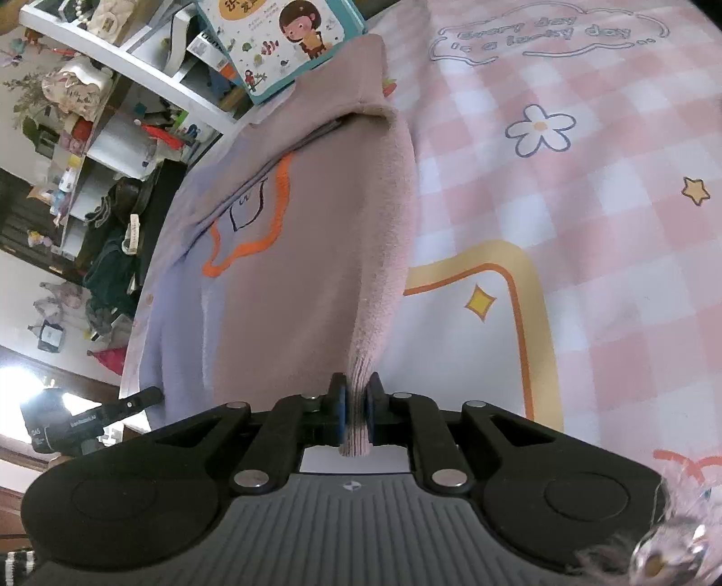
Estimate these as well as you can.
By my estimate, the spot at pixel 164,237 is 619 mm from the camera.
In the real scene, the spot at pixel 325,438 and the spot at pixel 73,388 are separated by 2878 mm, point to point.
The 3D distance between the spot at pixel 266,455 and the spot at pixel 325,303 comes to 119 mm.
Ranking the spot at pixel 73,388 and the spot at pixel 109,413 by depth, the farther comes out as the spot at pixel 73,388.
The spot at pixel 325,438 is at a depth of 90 mm.
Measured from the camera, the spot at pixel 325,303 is 178 mm away.
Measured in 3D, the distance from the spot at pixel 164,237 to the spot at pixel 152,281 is 111 mm.
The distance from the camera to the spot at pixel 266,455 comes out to 63 mm.
